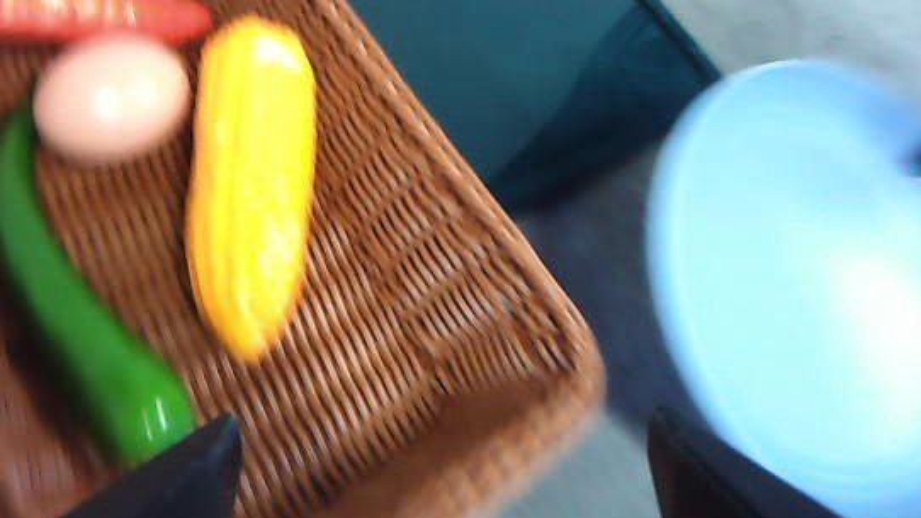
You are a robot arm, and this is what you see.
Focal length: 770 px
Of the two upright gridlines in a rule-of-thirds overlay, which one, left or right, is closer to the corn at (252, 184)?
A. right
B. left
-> B.
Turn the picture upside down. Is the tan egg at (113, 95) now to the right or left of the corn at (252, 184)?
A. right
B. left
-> A.
